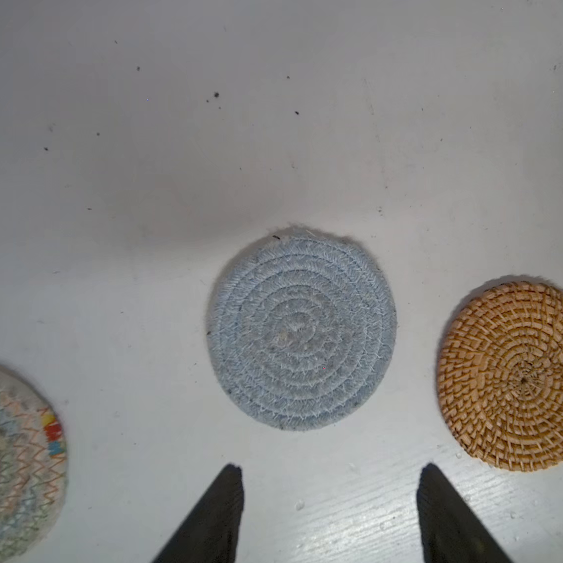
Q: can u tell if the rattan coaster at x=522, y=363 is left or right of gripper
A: right
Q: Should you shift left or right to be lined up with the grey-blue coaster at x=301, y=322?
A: left
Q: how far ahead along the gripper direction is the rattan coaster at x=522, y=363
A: around 9.8 cm
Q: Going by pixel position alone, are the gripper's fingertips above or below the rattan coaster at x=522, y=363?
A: below
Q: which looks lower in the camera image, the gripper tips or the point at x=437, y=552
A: the point at x=437, y=552
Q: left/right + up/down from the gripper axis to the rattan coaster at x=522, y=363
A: right 11.8 cm, down 4.0 cm
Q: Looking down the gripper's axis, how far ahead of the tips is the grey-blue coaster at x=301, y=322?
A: around 10.2 cm
